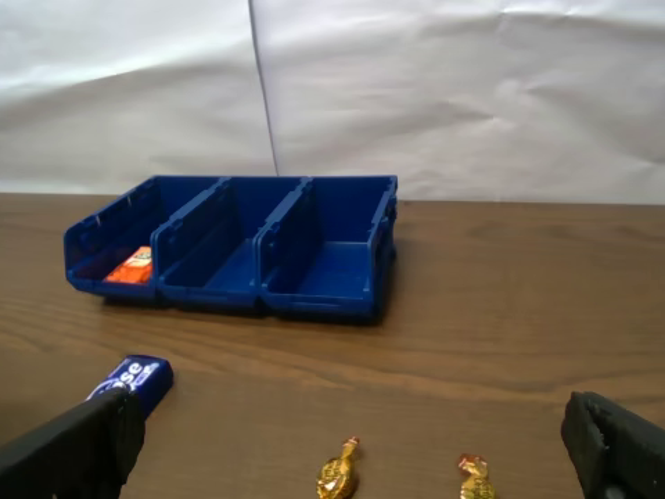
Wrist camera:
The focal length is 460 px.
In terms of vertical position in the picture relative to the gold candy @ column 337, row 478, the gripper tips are further up.
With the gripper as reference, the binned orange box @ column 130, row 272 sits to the left.
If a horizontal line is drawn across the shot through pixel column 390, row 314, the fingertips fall below it.
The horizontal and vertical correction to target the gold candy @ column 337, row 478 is 1cm to the left and 16cm down.
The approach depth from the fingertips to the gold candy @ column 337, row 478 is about 9cm.
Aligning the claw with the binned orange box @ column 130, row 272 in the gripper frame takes 23cm to the left and 15cm down.
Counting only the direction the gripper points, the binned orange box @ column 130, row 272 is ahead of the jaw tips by 30cm.
